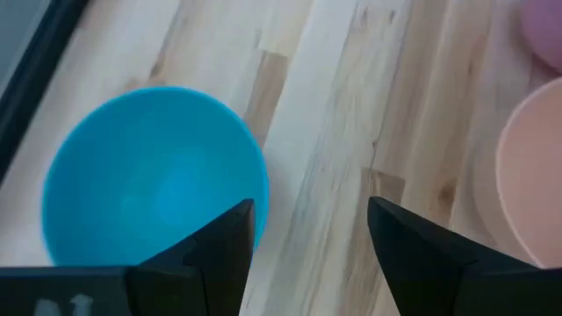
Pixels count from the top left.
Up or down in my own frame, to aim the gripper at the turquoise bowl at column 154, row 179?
down
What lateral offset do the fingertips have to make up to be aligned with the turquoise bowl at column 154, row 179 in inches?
left 4.9
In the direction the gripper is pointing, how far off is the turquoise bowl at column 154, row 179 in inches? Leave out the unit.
5.1
